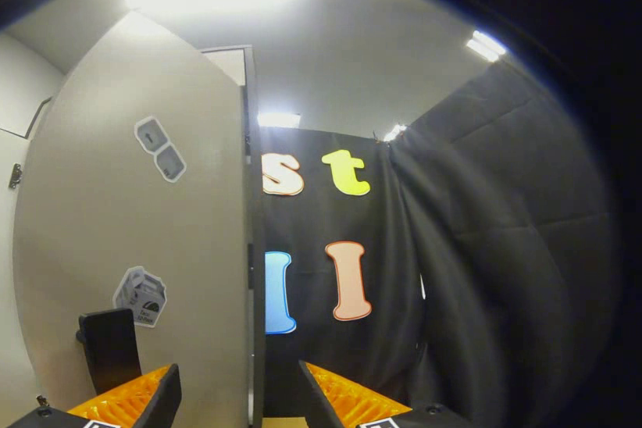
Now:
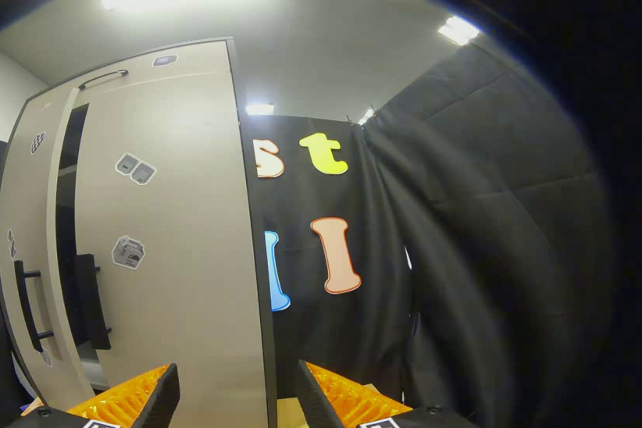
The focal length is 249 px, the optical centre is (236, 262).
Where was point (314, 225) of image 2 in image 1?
[329, 248]
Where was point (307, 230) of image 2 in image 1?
[321, 254]
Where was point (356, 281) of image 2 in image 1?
[366, 309]
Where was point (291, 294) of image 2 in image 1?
[298, 318]
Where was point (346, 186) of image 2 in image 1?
[366, 209]
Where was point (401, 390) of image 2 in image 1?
hidden
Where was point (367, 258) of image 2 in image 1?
[380, 286]
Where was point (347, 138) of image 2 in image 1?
[371, 157]
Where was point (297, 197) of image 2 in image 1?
[314, 217]
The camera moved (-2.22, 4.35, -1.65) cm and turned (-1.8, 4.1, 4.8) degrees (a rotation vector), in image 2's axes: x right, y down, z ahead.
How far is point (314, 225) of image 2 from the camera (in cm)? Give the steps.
In image 1: (329, 248)
Lens distortion: too large to triangulate
Estimated depth ~ 83.2 cm
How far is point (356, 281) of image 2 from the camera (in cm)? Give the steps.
In image 1: (366, 309)
Lens distortion: too large to triangulate
Estimated depth ~ 79.4 cm
